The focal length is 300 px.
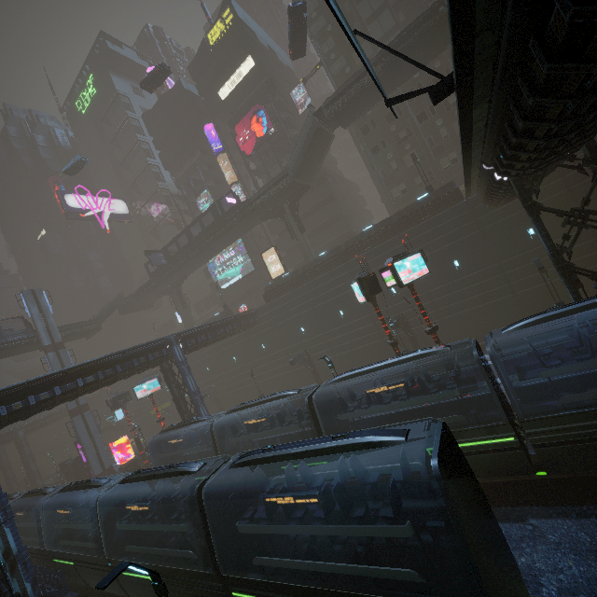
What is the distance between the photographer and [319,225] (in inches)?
1774

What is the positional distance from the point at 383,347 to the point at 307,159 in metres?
22.4

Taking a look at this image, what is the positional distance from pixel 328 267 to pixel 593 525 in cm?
2673

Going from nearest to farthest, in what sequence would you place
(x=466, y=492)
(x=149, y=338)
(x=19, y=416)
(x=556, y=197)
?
(x=466, y=492) → (x=19, y=416) → (x=556, y=197) → (x=149, y=338)

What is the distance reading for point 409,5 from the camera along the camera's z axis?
3406 cm

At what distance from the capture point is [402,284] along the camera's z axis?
1625 centimetres

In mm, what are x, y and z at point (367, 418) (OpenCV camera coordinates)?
(3783, 6613, 16469)

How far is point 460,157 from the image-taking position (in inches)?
1307

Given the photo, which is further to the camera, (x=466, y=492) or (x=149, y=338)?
(x=149, y=338)

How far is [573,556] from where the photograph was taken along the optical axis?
8828 millimetres

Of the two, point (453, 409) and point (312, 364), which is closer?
point (453, 409)

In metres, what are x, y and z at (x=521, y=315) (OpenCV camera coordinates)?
(18.64, 1.44, 24.91)

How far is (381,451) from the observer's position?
13.6 meters

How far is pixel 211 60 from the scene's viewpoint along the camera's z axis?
48.7 metres

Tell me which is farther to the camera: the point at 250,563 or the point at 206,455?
the point at 206,455

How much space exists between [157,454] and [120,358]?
27.2ft

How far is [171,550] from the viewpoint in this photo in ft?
37.4

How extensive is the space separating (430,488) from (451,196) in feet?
83.5

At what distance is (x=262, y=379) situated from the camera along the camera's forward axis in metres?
39.8

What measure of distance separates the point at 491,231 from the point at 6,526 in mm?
37123

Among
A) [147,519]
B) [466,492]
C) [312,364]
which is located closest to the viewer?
[466,492]

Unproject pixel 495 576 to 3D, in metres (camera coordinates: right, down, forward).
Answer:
(4.10, 5.78, 6.20)

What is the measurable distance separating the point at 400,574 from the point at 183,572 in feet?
28.3
